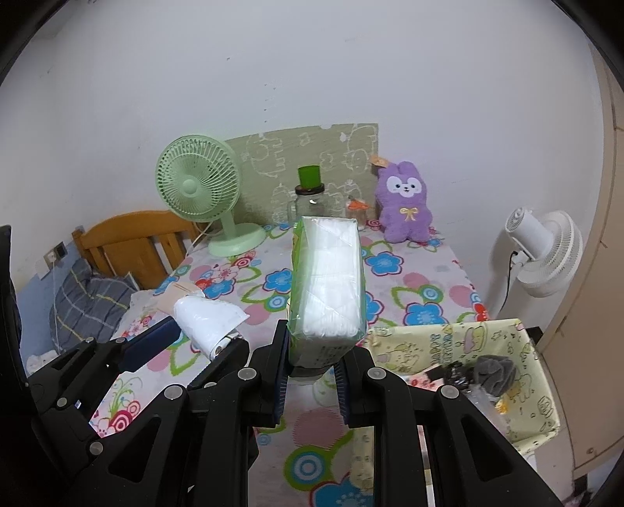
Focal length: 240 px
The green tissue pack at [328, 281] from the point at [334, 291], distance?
4 mm
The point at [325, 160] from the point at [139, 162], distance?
670 mm
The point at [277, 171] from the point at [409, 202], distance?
376 mm
